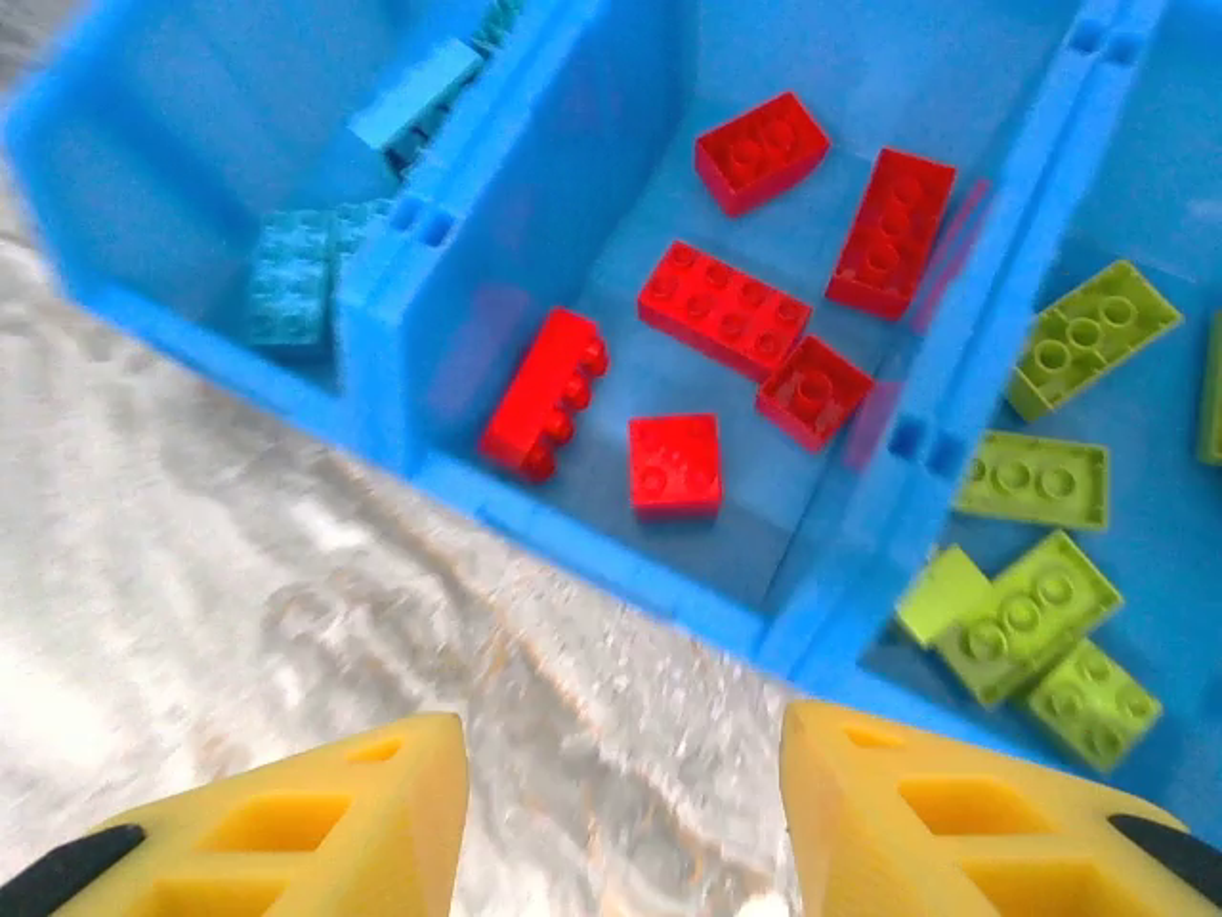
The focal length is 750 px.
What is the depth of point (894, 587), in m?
0.18
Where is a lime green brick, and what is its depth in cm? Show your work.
Pixel: (1114, 316)
Endpoints: (1056, 301), (1105, 372)
Size in pixels = sqrt((1105 - 1056)^2 + (372 - 301)^2) = 86 px
Real size ≈ 3.3 cm
Depth = focal length * real size / size in pixels = 750 * 3.3 / 86 = 28.8 cm
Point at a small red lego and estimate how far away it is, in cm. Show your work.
Pixel: (875, 277)
Endpoints: (863, 310), (922, 159)
Size in pixels = sqrt((922 - 863)^2 + (310 - 159)^2) = 162 px
Real size ≈ 6.6 cm
Depth = focal length * real size / size in pixels = 750 * 6.6 / 162 = 30.6 cm
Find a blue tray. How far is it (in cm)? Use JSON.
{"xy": [184, 119], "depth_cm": 28.8}
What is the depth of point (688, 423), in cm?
26.7
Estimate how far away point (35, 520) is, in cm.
32.4
